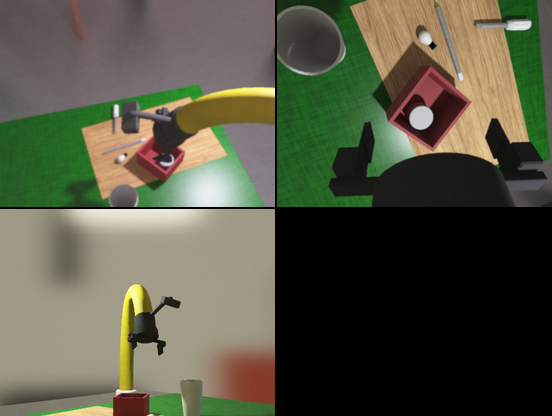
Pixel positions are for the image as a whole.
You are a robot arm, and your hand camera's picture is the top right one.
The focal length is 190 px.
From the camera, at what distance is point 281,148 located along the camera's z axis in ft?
1.05

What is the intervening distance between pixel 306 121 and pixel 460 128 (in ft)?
0.96

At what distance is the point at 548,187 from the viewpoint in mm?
1426

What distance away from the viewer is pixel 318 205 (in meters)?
0.36

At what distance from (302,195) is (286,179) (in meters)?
0.04

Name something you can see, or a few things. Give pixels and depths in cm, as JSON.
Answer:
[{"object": "screwdriver", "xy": [507, 25], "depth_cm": 35.0}, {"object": "bin", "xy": [433, 99], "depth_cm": 36.0}, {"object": "cylinder", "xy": [419, 115], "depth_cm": 32.7}, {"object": "pen", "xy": [448, 41], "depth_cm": 33.7}, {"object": "bulb", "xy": [426, 39], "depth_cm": 31.6}, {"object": "cup", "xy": [308, 40], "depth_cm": 27.5}]

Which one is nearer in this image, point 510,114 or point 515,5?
point 515,5

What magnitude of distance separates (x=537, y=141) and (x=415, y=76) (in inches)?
13.66

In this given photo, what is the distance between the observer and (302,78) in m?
0.30

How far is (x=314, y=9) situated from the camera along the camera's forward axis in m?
0.20

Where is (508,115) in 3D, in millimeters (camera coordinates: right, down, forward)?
(209, 27, 410)

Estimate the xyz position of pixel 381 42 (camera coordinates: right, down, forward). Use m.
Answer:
(-0.057, -0.104, 0.320)

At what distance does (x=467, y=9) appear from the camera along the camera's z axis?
341mm

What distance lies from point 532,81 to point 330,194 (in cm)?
48.0

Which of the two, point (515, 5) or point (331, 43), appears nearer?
point (331, 43)

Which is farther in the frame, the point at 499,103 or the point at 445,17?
the point at 499,103

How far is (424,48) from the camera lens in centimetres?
33.9

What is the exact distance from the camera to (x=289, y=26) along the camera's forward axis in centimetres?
21.5
